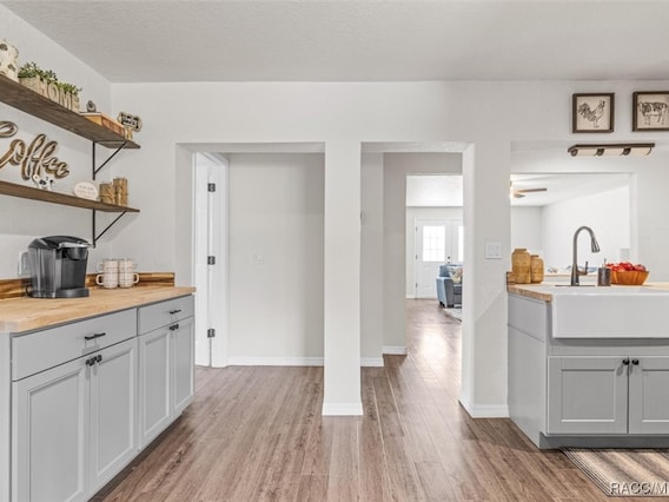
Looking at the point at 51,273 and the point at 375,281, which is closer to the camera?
the point at 51,273

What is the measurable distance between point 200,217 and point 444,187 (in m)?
5.02

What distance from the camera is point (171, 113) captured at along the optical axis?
3056 millimetres

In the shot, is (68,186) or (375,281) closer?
(68,186)

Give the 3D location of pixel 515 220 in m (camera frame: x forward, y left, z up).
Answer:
(10.91, -4.51, 0.75)

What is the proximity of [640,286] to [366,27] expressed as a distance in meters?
2.59

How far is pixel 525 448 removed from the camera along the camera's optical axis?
8.41 ft

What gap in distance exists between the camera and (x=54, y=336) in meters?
1.59

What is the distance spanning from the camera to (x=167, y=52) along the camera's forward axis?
2.60m

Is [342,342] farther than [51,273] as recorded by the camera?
Yes

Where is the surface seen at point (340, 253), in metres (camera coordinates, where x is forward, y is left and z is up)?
(3.07, -0.04, -0.02)

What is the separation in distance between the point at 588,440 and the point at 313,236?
2.74 metres

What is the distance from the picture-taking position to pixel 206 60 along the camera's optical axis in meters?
2.72

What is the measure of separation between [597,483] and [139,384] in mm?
2362

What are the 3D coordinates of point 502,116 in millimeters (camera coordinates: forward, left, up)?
(3081, -1183, 952)

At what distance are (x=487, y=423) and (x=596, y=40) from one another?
2.45m

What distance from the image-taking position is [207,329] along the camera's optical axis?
13.9ft

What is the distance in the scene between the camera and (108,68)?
282 cm

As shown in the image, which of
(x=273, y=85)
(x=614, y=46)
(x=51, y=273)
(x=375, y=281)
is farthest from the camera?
(x=375, y=281)

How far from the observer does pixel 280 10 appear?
216 cm

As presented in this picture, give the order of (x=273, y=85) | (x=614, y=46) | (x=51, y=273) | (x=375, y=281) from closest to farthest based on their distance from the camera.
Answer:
(x=51, y=273)
(x=614, y=46)
(x=273, y=85)
(x=375, y=281)

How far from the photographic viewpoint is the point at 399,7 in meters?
2.15

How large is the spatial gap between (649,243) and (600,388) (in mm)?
3326
